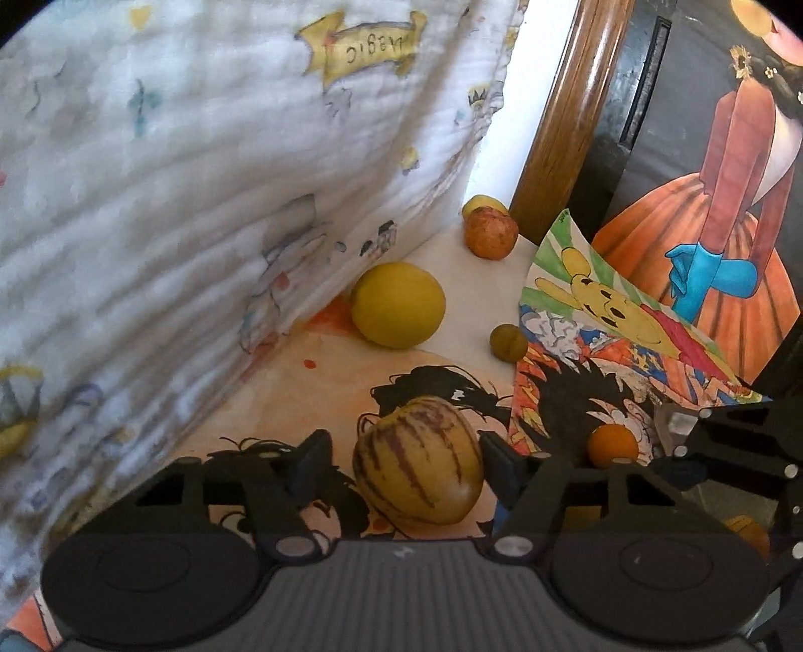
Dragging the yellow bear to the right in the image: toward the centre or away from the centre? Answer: Away from the centre.
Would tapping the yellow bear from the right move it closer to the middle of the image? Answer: Yes.
